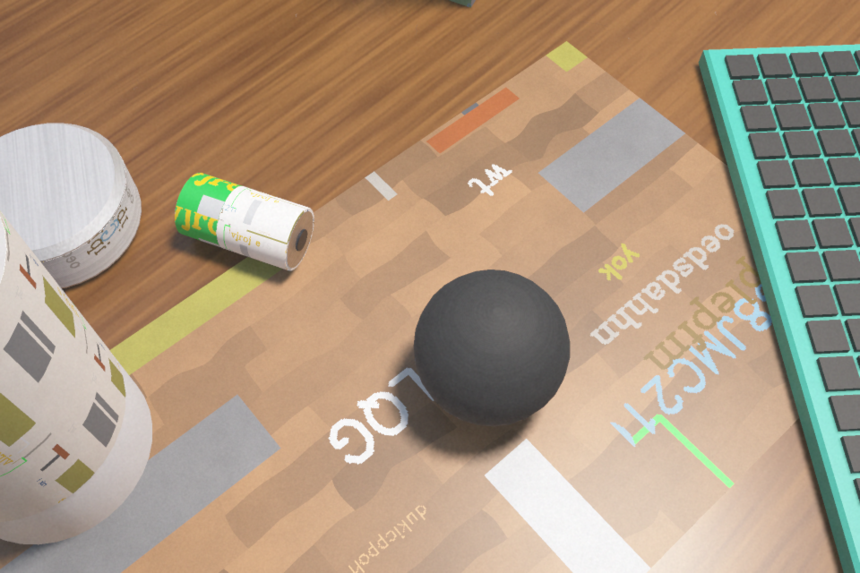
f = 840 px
In this image, the depth of the can at (x=68, y=199) is roughly 41cm.
The battery at (x=245, y=220) lies at roughly 41cm from the camera.
Ranking the ball at (x=492, y=347) and the point at (x=858, y=366) by depth, the farther comes out as the point at (x=858, y=366).
From where the picture was taken, the point at (x=827, y=84) is about 47cm away.
